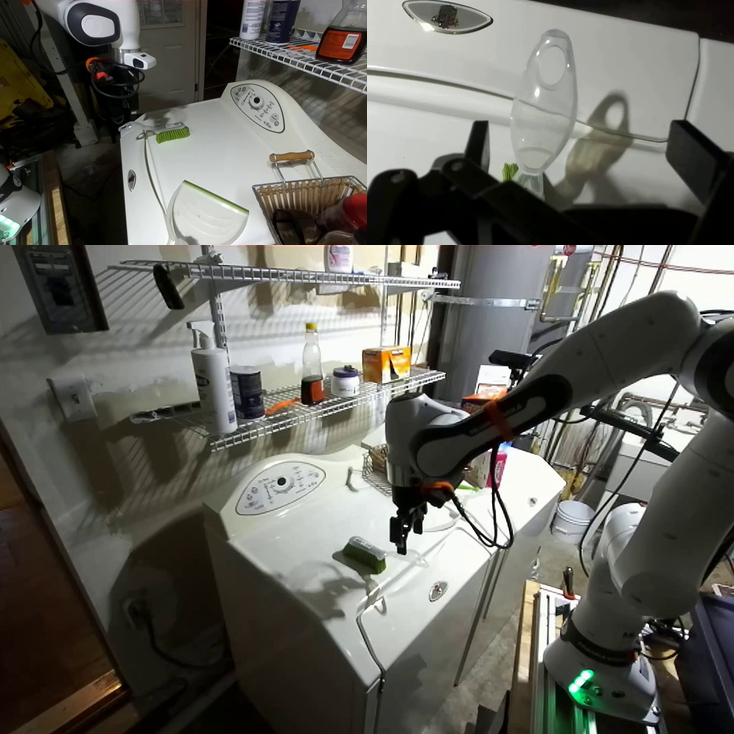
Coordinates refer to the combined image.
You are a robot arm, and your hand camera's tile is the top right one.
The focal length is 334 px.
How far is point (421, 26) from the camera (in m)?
0.340
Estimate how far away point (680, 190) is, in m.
0.335
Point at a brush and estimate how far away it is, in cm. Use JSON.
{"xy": [544, 126], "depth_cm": 32.9}
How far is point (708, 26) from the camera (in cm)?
121.9
